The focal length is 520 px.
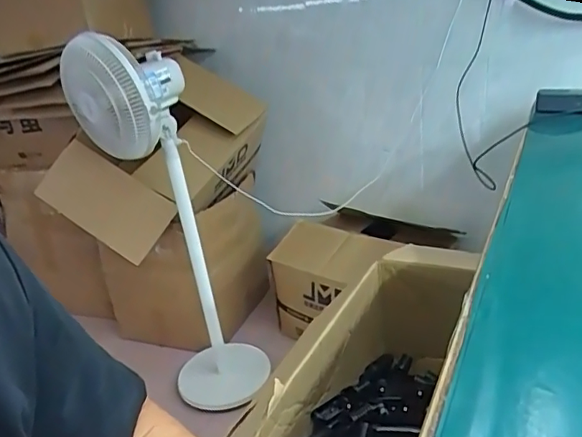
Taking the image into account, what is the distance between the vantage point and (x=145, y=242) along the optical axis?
1.552m

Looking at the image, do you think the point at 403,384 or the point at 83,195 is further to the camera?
the point at 83,195

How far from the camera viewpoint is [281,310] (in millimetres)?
1814

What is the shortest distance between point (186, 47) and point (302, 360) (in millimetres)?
1333

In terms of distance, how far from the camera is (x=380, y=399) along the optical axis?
2.909 feet

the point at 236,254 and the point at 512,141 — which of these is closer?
the point at 512,141

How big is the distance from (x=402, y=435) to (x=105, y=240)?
3.575 feet

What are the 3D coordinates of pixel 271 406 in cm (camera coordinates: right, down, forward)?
(-2.5, 24.0, 66.1)

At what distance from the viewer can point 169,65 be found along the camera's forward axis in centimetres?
132.0

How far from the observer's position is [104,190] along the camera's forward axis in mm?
1566

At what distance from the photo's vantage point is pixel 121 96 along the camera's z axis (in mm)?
1119

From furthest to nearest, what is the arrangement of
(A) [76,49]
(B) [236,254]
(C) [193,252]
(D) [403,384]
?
(B) [236,254] > (C) [193,252] > (A) [76,49] > (D) [403,384]

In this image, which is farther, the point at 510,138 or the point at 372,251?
the point at 372,251

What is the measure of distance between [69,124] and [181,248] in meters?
0.647

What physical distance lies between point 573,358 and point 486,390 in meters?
0.099

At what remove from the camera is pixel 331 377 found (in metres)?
0.877

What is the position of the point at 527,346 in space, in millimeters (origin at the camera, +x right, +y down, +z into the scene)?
(237, 128, 520)

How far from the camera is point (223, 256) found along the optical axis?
6.445 ft

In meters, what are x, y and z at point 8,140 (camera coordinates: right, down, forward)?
(-1.060, -0.292, 1.937)

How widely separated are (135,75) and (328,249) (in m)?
0.888

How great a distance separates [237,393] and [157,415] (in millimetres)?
1260

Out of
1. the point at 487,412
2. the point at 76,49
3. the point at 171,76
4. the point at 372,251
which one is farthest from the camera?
the point at 372,251

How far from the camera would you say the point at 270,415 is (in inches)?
25.89
